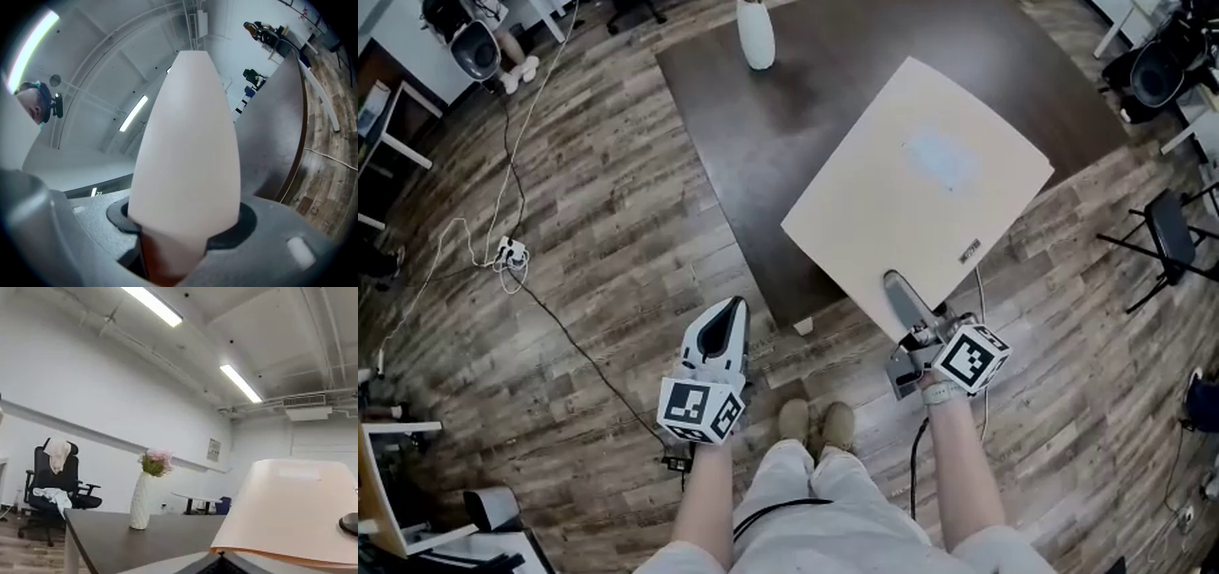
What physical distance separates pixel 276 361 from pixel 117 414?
3138 millimetres

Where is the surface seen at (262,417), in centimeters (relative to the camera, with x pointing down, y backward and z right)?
(-41.5, -460.7, 229.8)

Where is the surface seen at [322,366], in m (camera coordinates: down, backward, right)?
(-1.282, -2.545, 2.519)

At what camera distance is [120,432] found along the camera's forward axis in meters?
3.32

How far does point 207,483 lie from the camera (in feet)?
14.81

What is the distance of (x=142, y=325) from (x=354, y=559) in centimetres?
370.1

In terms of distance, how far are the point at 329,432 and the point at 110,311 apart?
4.91 m

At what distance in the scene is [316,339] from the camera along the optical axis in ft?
7.11

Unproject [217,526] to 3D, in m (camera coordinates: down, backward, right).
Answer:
(0.522, -0.867, 0.191)

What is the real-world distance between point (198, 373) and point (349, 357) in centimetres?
303.6

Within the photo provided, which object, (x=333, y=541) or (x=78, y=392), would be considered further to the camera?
(x=78, y=392)

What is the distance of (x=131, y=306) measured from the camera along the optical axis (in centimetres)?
272.4

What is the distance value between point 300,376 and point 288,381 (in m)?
0.30

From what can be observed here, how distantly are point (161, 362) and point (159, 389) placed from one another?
21.88 inches

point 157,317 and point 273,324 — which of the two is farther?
point 157,317

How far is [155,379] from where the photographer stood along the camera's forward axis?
12.496 ft

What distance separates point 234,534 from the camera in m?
0.20

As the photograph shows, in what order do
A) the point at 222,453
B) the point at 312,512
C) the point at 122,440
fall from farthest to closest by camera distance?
the point at 222,453, the point at 122,440, the point at 312,512

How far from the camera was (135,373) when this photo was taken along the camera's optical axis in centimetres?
354.9

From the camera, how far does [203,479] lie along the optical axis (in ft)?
14.60

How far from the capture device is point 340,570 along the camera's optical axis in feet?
0.33

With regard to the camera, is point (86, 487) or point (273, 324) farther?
point (86, 487)

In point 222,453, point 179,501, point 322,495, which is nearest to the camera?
point 322,495
